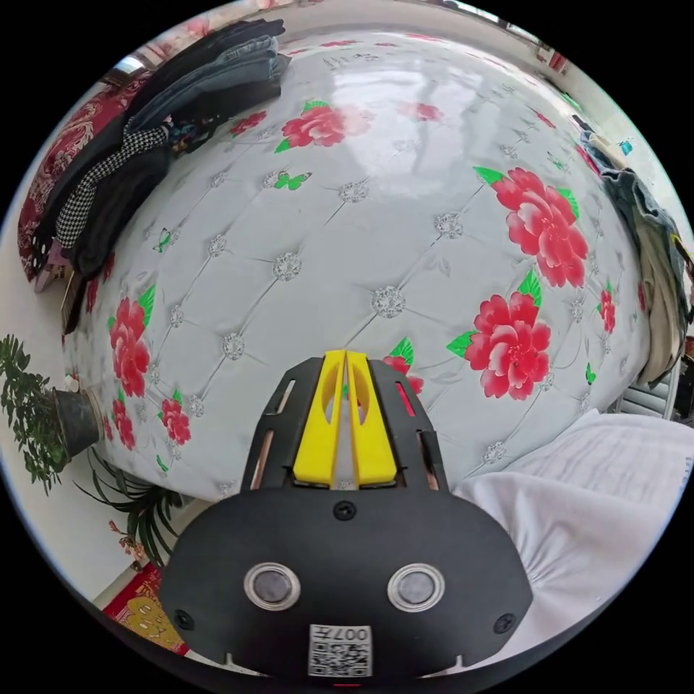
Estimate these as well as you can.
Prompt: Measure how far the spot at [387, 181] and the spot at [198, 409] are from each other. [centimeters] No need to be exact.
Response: Approx. 42 centimeters

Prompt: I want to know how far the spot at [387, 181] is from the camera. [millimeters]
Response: Approx. 205 millimeters

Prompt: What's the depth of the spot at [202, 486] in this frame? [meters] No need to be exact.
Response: Approx. 0.26 meters

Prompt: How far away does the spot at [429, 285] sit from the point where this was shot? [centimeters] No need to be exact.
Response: Approx. 22 centimeters

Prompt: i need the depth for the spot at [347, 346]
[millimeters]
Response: Approx. 230 millimeters

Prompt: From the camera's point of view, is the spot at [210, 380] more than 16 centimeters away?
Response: Yes

